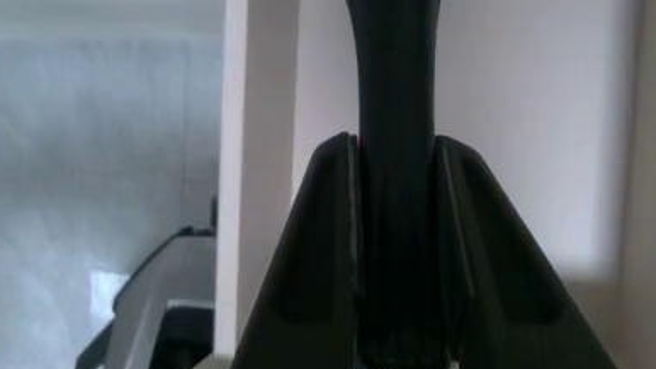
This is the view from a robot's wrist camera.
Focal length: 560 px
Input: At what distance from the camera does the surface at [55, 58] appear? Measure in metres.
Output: 1.030m.
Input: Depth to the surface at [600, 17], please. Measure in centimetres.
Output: 48.2cm.
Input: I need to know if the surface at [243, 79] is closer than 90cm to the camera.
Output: Yes.
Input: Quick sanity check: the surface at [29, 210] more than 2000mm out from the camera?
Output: No.
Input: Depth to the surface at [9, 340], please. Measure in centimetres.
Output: 116.8cm.
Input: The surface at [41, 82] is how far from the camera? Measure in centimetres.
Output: 104.2cm.
